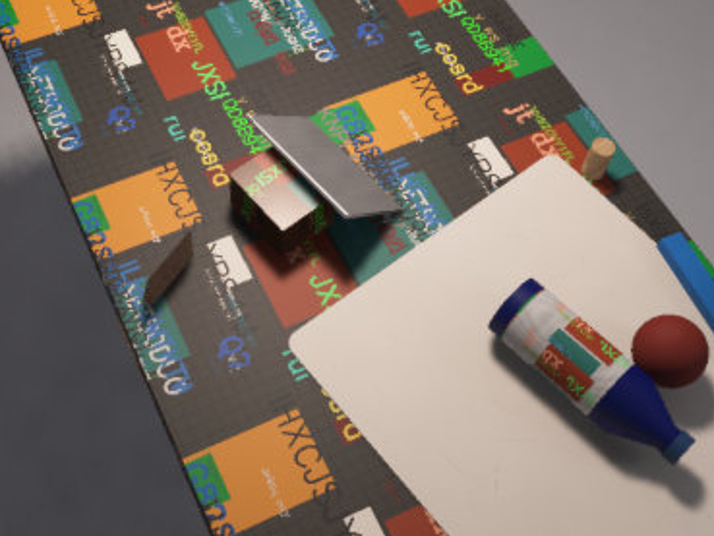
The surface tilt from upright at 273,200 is 89 degrees.
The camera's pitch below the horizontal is 60 degrees.
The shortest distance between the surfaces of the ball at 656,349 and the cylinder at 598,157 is 18 centimeters.
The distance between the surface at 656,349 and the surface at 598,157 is 22 centimeters.
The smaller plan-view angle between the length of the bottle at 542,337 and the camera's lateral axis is 45 degrees.
